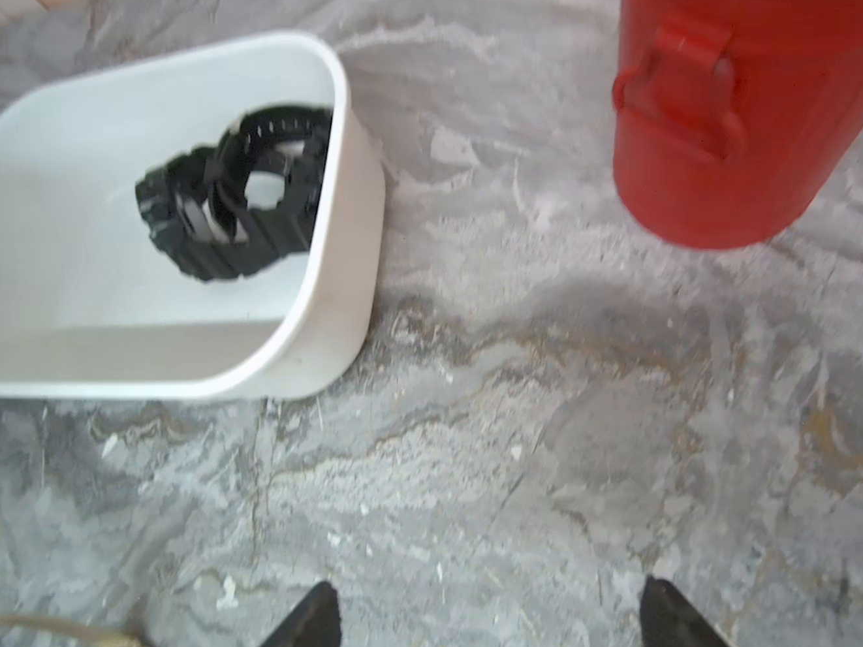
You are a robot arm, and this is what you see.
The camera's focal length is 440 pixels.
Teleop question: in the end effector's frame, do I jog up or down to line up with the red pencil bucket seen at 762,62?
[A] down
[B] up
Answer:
[B] up
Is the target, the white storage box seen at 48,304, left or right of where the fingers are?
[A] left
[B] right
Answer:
[A] left
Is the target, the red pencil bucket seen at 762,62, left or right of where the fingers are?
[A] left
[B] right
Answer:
[B] right
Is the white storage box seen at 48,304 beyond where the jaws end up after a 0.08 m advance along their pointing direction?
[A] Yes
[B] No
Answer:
[A] Yes
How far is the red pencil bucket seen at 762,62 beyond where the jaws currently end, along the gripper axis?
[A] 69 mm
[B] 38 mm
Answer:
[A] 69 mm
